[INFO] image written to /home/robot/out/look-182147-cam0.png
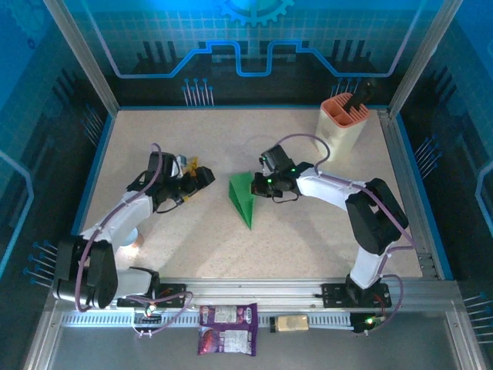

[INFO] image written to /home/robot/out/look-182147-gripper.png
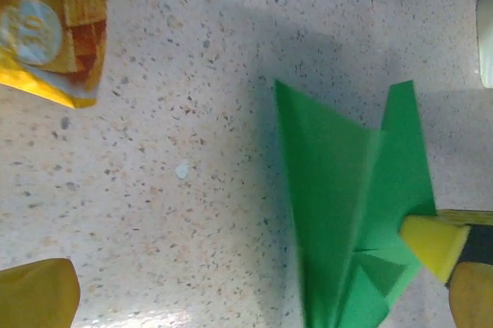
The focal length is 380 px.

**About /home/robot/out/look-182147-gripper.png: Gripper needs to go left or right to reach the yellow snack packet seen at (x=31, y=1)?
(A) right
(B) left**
B

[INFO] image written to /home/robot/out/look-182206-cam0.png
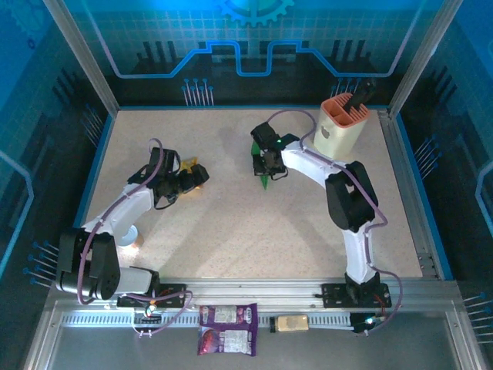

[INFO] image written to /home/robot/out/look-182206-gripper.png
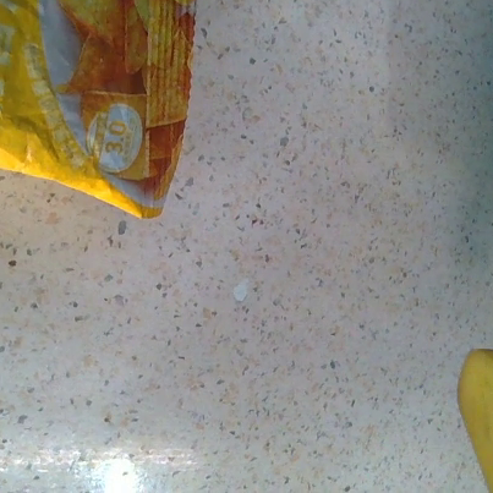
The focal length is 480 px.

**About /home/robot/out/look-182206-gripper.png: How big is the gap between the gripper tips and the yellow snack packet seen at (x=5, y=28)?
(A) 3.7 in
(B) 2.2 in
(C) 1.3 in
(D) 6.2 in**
A

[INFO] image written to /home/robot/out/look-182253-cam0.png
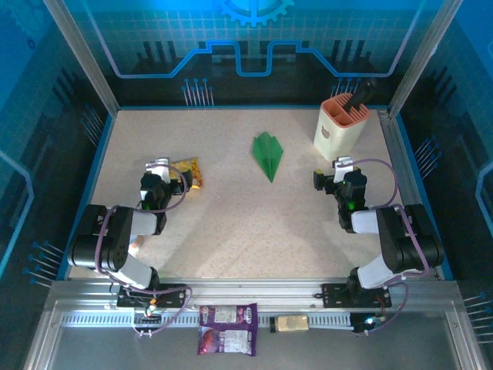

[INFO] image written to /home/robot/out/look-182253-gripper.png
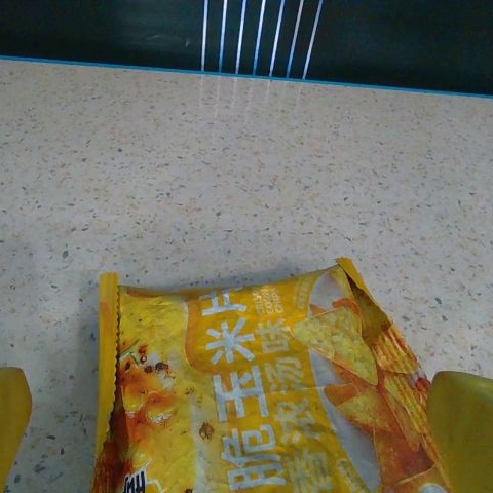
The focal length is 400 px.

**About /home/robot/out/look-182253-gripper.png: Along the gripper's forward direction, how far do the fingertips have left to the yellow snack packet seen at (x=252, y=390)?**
1.0 in.

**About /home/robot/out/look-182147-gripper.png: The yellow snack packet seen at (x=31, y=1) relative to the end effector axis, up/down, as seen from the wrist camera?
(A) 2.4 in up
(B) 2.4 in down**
A

